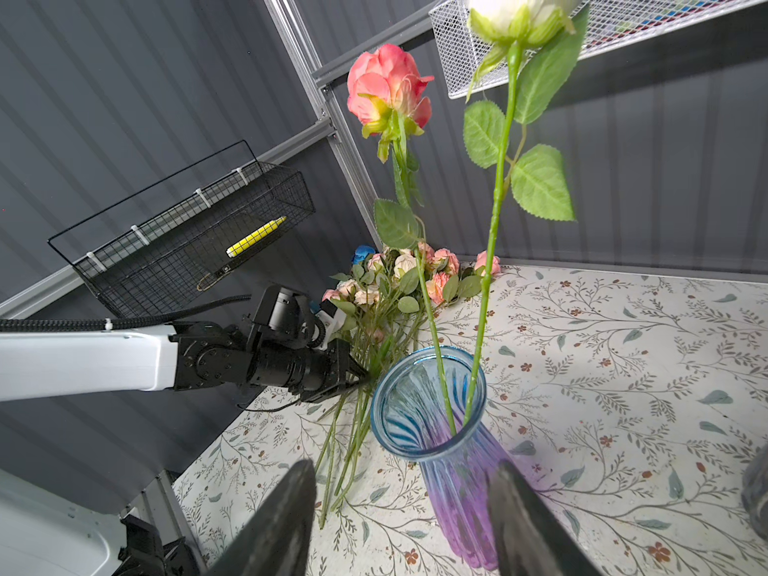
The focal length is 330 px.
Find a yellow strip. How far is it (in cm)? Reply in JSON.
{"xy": [254, 237], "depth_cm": 59.7}
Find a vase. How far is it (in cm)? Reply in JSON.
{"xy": [416, 406], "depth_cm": 30.5}
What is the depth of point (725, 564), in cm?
29.0
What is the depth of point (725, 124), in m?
0.428
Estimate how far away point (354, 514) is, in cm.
45.2
